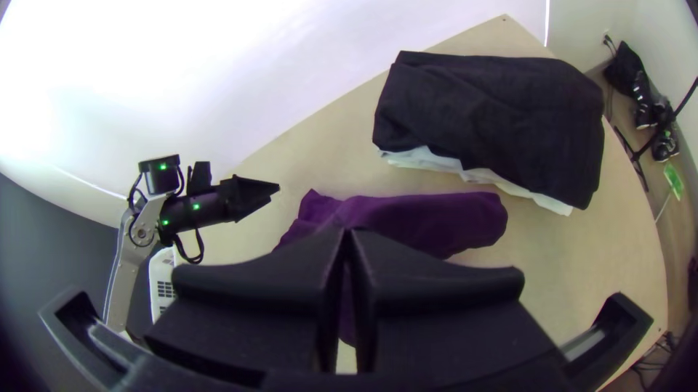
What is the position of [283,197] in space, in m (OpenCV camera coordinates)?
(-0.142, 0.067, 0.528)

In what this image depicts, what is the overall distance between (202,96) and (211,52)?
0.468 feet

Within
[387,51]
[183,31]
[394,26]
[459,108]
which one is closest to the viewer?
[459,108]

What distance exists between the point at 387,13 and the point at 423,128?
0.37m

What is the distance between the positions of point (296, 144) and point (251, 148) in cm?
32.2

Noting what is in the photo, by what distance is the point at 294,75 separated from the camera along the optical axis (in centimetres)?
61.2

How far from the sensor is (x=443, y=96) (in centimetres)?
29.4

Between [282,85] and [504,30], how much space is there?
56.0 cm

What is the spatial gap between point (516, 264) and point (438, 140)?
0.697ft

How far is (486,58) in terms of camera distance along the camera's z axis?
0.28 metres

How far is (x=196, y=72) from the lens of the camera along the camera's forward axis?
0.51 metres

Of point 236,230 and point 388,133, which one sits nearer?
point 388,133

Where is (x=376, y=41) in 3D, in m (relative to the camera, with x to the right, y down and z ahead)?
(0.070, -0.316, 0.575)

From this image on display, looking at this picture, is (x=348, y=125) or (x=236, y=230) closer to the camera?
(x=348, y=125)

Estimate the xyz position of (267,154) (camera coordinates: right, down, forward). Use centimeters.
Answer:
(-20.5, -3.1, 60.5)

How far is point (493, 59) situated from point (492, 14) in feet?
1.46

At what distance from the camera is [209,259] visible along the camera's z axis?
1.948ft

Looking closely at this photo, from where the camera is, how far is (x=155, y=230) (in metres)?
0.29

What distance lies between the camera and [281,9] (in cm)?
44.6

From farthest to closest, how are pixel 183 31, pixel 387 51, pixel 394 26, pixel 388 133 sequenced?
1. pixel 387 51
2. pixel 394 26
3. pixel 183 31
4. pixel 388 133

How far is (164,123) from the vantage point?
1.959 ft

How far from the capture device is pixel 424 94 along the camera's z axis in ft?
1.02

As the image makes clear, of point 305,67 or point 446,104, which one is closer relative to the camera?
point 446,104
